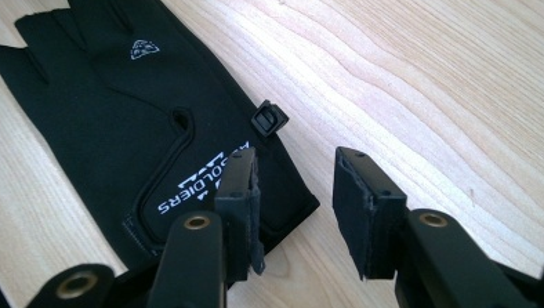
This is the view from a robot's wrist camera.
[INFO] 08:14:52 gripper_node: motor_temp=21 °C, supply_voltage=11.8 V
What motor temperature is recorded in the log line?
21 °C.
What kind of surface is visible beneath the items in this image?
A light wood-grain surface.
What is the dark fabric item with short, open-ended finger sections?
It is a fingerless glove.
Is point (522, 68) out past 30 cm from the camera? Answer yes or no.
No.
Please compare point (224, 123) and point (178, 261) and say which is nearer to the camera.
Point (178, 261).
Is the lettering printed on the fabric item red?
No, the lettering is white.
